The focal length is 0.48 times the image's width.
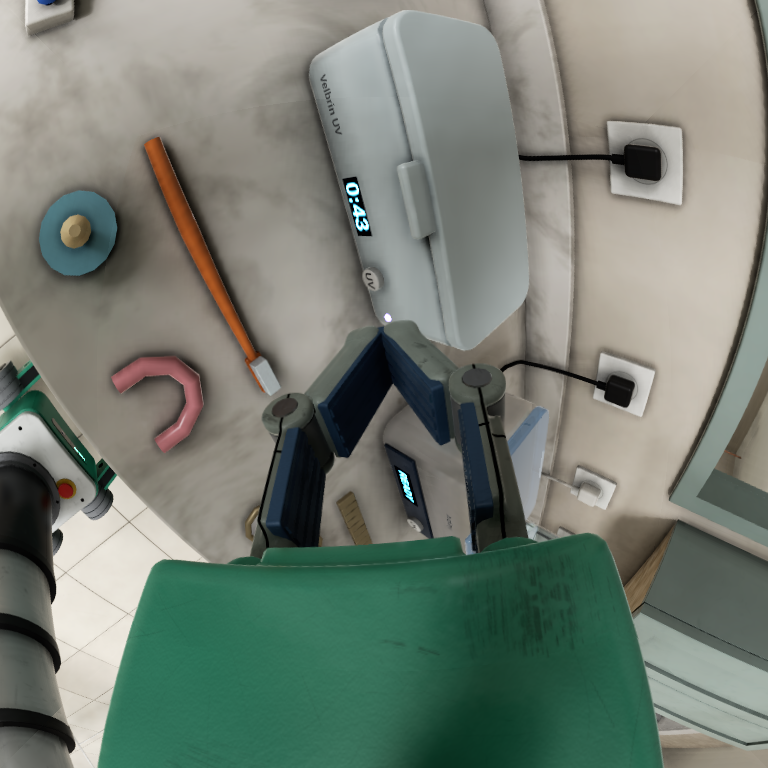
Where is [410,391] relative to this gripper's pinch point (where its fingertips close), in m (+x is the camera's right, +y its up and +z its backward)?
(0.007, -0.009, 0.013)

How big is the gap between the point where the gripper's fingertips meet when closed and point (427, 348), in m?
0.022

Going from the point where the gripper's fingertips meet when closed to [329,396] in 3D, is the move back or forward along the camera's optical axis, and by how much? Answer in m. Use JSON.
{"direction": "back", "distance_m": 0.027}

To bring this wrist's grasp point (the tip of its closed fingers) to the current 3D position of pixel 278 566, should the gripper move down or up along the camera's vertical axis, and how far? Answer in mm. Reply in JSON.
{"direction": "down", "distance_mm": 34}

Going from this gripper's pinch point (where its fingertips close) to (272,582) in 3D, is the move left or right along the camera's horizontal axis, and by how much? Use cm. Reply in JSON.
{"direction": "left", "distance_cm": 1.6}

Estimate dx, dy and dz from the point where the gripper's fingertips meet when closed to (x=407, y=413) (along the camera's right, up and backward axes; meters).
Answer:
(0.022, -0.036, -0.229)

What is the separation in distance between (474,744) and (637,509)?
70.6 cm

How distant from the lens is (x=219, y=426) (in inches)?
9.21

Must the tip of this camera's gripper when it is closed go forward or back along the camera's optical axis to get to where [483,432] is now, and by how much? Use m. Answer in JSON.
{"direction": "back", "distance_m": 0.049}

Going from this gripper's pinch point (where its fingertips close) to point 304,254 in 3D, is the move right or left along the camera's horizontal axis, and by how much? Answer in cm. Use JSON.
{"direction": "left", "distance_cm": 5.6}

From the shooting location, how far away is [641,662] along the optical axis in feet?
0.081

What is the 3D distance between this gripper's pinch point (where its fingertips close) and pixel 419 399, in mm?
26

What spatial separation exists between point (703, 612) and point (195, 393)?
70.0 cm

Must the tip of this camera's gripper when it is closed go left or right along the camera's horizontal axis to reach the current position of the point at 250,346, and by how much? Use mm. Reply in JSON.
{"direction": "left", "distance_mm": 87}

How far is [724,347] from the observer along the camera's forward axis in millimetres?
297

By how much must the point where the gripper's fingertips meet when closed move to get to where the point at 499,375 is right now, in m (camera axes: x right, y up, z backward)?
(0.028, -0.005, 0.037)

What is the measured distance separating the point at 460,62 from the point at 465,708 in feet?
0.869

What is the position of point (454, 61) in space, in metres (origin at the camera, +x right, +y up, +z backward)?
(0.042, 0.191, -0.154)

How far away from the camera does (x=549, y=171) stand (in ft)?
1.128

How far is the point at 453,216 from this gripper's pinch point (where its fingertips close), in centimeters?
12.3
